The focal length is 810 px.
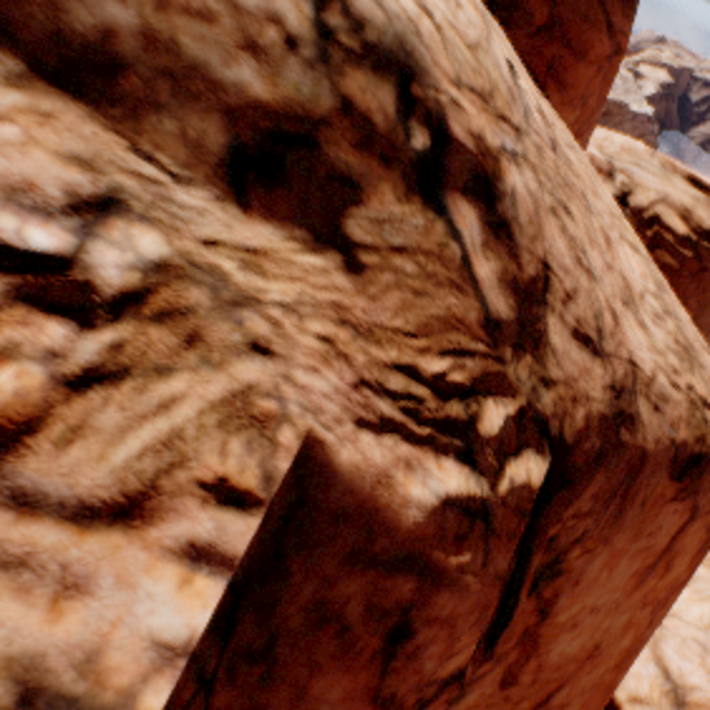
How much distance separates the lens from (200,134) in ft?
17.8

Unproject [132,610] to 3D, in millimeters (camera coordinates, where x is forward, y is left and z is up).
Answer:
(3859, 922, -1117)

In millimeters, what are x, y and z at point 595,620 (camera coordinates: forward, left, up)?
(10141, -3165, -3456)

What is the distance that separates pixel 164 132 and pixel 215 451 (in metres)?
2.14

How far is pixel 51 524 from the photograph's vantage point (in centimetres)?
383

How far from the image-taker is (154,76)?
532 centimetres

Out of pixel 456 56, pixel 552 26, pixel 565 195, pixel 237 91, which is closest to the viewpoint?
pixel 237 91

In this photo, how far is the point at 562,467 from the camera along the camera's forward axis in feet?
24.4

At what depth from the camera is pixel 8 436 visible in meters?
3.89

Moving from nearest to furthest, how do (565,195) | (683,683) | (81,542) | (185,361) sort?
(81,542), (185,361), (565,195), (683,683)

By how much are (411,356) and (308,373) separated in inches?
48.1

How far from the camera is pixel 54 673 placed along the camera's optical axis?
360 cm

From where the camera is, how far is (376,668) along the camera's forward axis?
5319 mm

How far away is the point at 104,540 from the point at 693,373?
29.6 ft

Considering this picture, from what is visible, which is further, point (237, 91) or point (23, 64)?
point (237, 91)

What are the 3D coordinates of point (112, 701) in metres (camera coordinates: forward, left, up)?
(3.66, 0.95, -1.43)

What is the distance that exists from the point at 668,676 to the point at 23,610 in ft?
51.1

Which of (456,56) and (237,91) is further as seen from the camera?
(456,56)

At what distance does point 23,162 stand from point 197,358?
4.43 feet

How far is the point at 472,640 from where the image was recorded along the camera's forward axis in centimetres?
609

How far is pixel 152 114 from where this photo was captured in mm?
5295

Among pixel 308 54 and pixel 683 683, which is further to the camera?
pixel 683 683

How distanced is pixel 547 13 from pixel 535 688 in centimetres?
1030
